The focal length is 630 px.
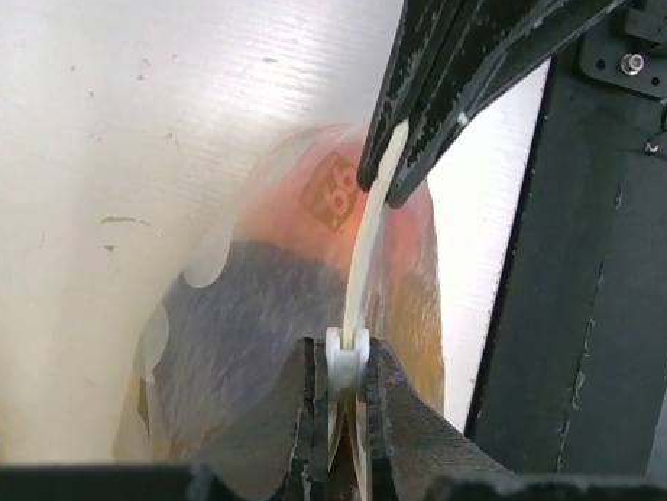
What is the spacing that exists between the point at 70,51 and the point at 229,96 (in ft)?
0.292

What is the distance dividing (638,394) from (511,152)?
186 millimetres

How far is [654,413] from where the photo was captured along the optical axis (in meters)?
0.414

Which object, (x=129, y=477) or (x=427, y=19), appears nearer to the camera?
(x=129, y=477)

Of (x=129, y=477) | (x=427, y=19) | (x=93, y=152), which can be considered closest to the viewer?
(x=129, y=477)

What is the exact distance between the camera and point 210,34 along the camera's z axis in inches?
14.50

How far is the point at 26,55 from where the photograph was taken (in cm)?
35.4

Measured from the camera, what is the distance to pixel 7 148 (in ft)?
1.157

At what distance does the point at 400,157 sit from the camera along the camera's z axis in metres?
0.129

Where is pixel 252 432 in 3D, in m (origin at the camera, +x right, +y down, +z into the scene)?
(-0.012, 0.026, 0.089)

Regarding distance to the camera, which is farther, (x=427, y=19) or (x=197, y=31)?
(x=197, y=31)

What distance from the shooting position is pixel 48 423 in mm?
356

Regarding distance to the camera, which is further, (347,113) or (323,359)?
(347,113)

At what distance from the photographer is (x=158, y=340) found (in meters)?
0.216

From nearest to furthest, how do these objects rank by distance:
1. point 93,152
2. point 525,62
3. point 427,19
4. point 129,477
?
point 129,477 < point 427,19 < point 525,62 < point 93,152

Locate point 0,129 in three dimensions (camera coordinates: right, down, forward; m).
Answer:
(-0.182, -0.066, 0.352)

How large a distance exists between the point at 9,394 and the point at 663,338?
0.412 metres

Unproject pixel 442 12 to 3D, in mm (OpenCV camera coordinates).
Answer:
(19, -41, 110)

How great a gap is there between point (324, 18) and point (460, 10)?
0.287 meters

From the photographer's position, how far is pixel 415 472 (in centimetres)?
7.2

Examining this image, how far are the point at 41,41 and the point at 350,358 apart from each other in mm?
313

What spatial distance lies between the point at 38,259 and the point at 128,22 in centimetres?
14.2

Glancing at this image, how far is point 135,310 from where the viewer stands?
36.3 cm
